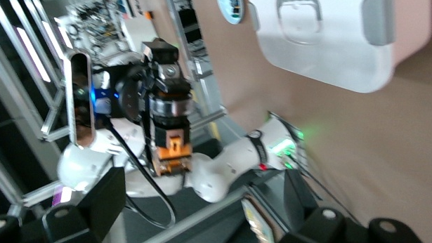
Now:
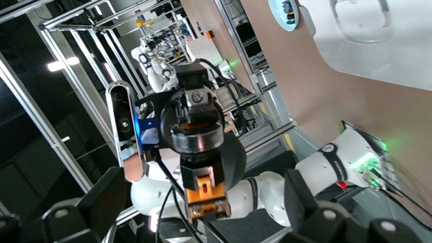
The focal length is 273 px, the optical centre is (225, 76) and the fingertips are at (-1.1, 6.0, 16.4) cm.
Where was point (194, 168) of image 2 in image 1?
[167, 129]
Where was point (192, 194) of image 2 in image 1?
[163, 152]
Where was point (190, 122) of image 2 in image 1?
[167, 91]
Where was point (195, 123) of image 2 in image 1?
[170, 92]
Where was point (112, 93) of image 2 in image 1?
[72, 60]
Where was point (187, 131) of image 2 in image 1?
[164, 98]
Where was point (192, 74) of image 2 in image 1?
[165, 51]
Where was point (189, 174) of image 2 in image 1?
[162, 134]
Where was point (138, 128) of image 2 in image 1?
[94, 96]
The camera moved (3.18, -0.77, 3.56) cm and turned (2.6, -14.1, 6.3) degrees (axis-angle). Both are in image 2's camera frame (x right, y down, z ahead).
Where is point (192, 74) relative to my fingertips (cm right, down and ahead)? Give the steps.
Match in image 1: (165, 51)
Lens distortion: small
Without the rotation = (165, 51) rotated by (-2.6, 14.1, -6.3) degrees = (231, 67)
Shift in x = 231 − 192 = 39 px
Pixels from centre = 231 − 225 = 6 px
Depth = (focal length × move right − pixels from centre × move ahead) ÷ shift = (273 × 3.18 − 6 × 3.56) ÷ 39 = (868.14 − 21.36) ÷ 39 = 846.78 ÷ 39 = 21.7 cm
Right of the camera = (x − centre x) × depth ÷ focal length = (192 − 225) × 21.7 ÷ 273 = -2.6 cm
Down from the camera = (y − centre y) × depth ÷ focal length = (74 − 76) × 21.7 ÷ 273 = -0.2 cm
Offset = (right, down, depth) − fingertips = (-2.6, -0.2, 21.7) − (-1.1, 6.0, 16.4) = (-1.5, -6.2, 5.3) cm
Would closing now pinch that exact spot? no
